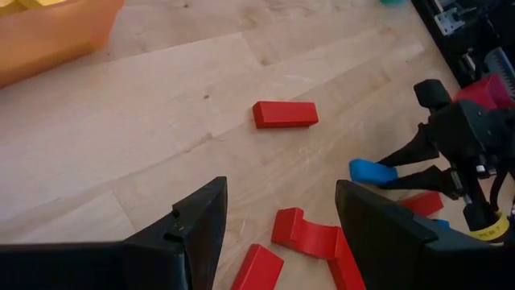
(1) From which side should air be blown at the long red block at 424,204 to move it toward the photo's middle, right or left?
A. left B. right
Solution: B
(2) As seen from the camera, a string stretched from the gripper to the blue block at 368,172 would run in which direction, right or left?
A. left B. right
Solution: B
